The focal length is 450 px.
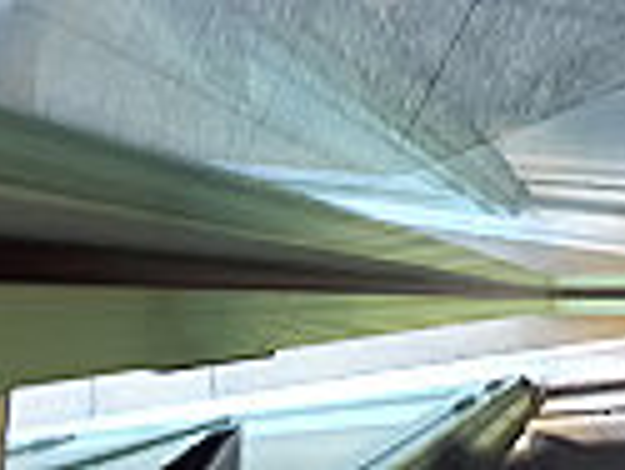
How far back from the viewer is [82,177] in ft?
0.489

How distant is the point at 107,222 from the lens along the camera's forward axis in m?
0.155

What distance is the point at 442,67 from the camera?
3.293 ft

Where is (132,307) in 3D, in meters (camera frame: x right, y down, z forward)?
(-0.065, 0.026, 0.166)

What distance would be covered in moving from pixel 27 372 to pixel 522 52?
1096mm

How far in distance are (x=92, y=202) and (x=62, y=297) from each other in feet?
0.103

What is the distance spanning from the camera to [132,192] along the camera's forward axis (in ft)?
0.532

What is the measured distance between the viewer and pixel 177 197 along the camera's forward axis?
178 millimetres

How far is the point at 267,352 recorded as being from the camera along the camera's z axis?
21.3 cm

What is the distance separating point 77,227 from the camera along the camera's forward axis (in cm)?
15.2

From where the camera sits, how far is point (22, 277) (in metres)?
0.142

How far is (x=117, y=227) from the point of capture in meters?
0.158

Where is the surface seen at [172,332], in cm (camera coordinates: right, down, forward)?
(-5.5, 3.9, 18.1)

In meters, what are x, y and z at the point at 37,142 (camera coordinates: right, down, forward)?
(-0.086, -0.029, 0.143)

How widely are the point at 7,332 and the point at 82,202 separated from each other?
0.143 feet

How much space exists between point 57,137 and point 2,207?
30 millimetres
